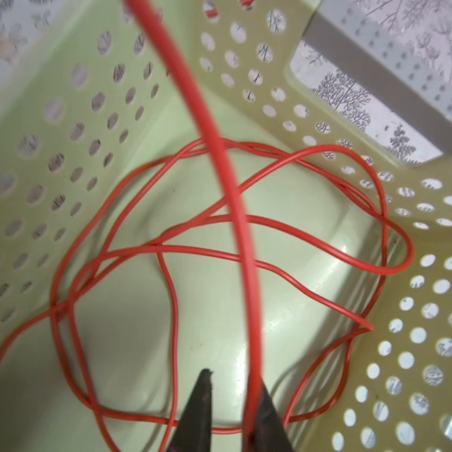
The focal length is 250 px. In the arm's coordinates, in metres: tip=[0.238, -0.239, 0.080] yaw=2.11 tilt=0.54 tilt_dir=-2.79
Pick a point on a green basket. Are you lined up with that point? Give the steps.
Green basket: pixel (451, 364)
Going straight down, the gripper lands at: (217, 328)
Gap right in the picture ≈ 0.109 m
Gap up in the picture ≈ -0.005 m
Picture right, in the arm's axes = (cos(yaw), sin(yaw)) = (cos(2.11), sin(2.11)) = (-0.513, 0.858)
Picture up, in the arm's axes = (-sin(yaw), cos(yaw)) = (-0.858, -0.513)
Move = gap right * picture right + gap up * picture up = 0.109 * (-0.513, 0.858) + (-0.005) * (-0.858, -0.513) = (-0.052, 0.096) m
New position = tip + move = (0.238, -0.239) + (-0.052, 0.096) = (0.186, -0.143) m
Length of the move = sqrt((-0.052)^2 + 0.096^2) = 0.109 m
Lined up (within 0.02 m)? 0.109 >= 0.02, so no
